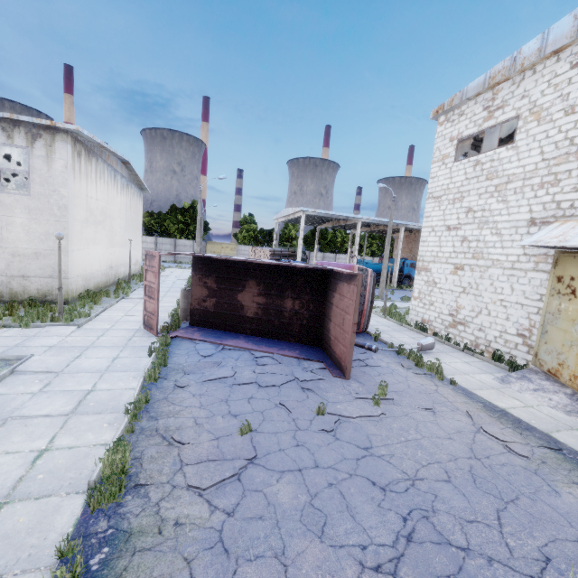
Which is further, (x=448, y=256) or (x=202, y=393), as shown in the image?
(x=448, y=256)

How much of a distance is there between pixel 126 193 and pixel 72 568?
81.5 ft

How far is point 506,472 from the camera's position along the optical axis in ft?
17.0

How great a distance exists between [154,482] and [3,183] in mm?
33345

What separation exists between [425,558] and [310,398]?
3.84 meters

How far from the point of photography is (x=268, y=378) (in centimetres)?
797

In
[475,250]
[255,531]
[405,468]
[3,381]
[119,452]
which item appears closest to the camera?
[255,531]

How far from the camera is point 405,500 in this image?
4.38 meters

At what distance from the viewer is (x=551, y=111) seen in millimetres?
9938

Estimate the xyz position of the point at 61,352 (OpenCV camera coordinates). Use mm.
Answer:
(-6699, 1878, 8523)

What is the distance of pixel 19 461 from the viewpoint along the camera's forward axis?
4.46 metres

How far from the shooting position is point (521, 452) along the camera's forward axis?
575cm

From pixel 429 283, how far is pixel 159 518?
577 inches

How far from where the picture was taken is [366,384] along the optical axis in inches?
322

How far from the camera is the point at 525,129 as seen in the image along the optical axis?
10.7 meters

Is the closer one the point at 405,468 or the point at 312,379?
the point at 405,468

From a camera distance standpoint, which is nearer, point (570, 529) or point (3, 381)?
point (570, 529)

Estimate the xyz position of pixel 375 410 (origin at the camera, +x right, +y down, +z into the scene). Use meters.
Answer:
(2.02, 2.85, 6.78)

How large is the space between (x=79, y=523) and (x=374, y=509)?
12.7ft

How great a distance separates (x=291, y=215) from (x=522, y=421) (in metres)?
32.2

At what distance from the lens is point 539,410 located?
7656 millimetres

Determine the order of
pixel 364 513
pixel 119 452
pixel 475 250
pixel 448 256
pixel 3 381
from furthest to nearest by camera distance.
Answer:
pixel 448 256 > pixel 475 250 > pixel 3 381 > pixel 119 452 > pixel 364 513

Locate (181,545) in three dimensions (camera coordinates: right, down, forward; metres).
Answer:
(-1.28, 3.06, 3.45)
